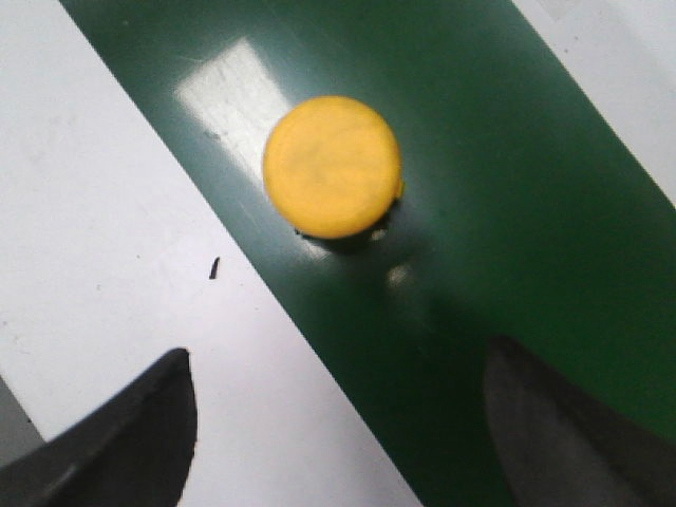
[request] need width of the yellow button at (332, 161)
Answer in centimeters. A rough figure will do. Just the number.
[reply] 4
